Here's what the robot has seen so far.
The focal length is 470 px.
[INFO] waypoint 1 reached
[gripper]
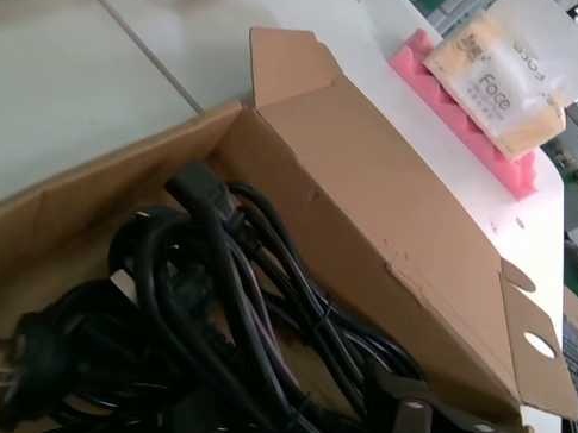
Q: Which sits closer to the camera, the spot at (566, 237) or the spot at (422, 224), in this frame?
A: The spot at (422, 224)
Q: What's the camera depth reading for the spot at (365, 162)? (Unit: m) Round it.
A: Approximately 0.34m
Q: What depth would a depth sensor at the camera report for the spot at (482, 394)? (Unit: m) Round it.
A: Approximately 0.27m
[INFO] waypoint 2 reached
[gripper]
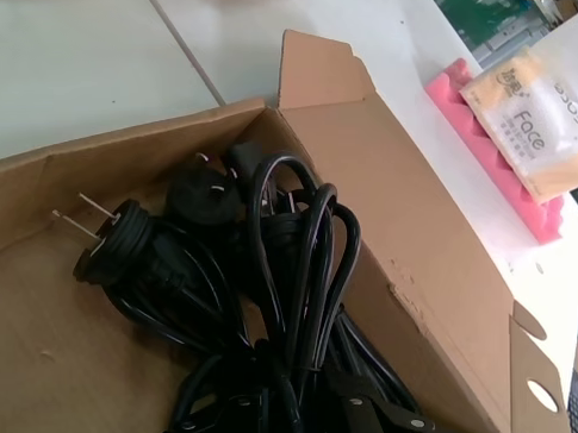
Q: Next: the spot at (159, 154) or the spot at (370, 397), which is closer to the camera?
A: The spot at (370, 397)
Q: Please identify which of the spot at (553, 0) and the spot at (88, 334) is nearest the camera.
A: The spot at (88, 334)
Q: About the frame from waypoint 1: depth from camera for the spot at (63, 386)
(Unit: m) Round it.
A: Approximately 0.14m
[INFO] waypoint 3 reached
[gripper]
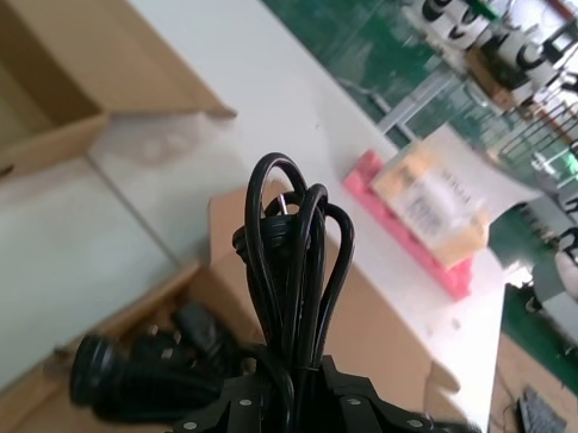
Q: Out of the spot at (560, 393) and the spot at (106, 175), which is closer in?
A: The spot at (106, 175)
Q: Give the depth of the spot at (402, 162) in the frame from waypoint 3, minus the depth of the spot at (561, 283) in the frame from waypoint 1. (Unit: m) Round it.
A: 0.09m
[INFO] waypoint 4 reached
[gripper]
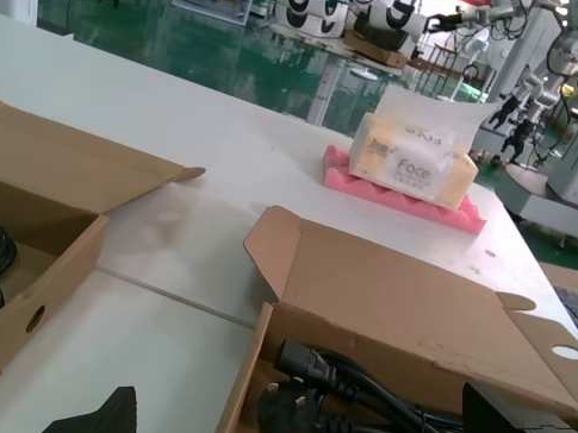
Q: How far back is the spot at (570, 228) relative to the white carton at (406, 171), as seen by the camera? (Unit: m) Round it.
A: Approximately 1.71m
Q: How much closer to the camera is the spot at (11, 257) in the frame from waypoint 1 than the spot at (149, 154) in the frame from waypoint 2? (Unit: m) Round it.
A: 0.04m
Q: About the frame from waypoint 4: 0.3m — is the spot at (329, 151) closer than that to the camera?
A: No
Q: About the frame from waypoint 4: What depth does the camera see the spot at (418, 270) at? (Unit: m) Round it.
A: Approximately 0.50m
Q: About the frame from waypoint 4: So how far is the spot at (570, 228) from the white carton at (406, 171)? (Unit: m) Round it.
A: Approximately 2.12m
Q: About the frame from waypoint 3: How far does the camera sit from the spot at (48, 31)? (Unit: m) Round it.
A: Approximately 0.40m
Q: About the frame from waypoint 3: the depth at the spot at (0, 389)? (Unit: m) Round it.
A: Approximately 0.26m
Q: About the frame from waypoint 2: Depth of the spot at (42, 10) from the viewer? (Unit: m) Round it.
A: Approximately 0.25m
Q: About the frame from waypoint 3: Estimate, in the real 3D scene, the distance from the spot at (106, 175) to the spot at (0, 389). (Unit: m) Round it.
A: Approximately 0.19m
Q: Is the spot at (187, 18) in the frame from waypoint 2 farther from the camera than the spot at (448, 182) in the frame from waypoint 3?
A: No
